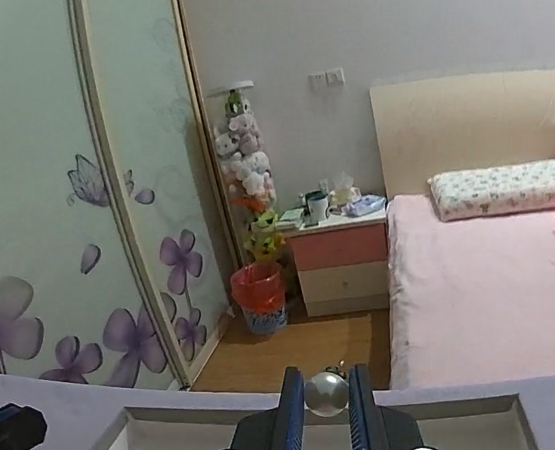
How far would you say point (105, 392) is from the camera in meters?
0.433

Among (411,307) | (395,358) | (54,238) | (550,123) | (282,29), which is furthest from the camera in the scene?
(282,29)

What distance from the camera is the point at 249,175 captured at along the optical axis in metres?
2.057

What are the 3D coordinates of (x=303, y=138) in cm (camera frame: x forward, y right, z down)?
(215.7, 12.8, -45.0)

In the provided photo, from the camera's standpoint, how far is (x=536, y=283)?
0.991 metres

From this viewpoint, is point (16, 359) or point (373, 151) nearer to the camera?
point (16, 359)

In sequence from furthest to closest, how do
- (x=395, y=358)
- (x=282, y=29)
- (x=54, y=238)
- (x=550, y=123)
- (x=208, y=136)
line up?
(x=208, y=136)
(x=282, y=29)
(x=550, y=123)
(x=54, y=238)
(x=395, y=358)

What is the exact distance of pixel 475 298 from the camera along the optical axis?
101.5cm

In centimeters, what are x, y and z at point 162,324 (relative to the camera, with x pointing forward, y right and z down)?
(161.5, -46.2, 38.4)

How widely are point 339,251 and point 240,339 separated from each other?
2.104ft

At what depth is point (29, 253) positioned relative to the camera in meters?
1.079

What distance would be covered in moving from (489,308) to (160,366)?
123.8 cm

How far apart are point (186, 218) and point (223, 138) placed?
17.08 inches

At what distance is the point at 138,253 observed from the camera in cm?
155.1

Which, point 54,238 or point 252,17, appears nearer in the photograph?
point 54,238

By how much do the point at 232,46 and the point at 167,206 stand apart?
947 mm

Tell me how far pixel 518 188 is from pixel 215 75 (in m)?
1.603

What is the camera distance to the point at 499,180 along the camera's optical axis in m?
1.620

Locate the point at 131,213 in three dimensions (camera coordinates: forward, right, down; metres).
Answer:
(1.558, -0.559, -0.054)

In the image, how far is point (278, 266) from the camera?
6.847 feet

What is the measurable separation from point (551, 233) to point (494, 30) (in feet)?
3.706

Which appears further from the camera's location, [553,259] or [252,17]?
[252,17]

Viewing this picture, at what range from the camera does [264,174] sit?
2094 mm
